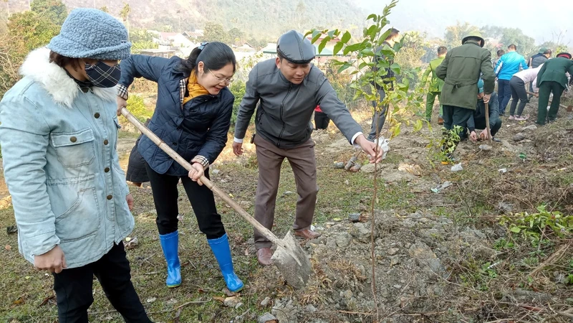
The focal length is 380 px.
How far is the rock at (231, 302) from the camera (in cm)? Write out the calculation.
Opposite edges: (223, 302), (240, 300)
Real size ≈ 11.5 cm
Size in pixels = √((240 - 223)² + (302 - 300)²) = 17 px
Distance from the camera = focal length × real size / size in pixels = 380 × 11.5 / 17 = 257.1 cm
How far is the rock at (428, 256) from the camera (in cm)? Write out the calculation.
Opposite edges: (413, 243), (439, 273)
Real size ≈ 28.6 cm
Size in pixels = √((439 - 413)² + (273 - 243)²) = 40 px
Distance from the camera = focal length × real size / size in pixels = 380 × 28.6 / 40 = 271.7 cm
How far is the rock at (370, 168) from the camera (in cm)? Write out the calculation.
Opposite edges: (360, 168), (380, 168)
Real size ≈ 30.3 cm
Size in pixels = 380 - 360 = 20 px
Distance from the camera = focal length × real size / size in pixels = 380 × 30.3 / 20 = 575.7 cm
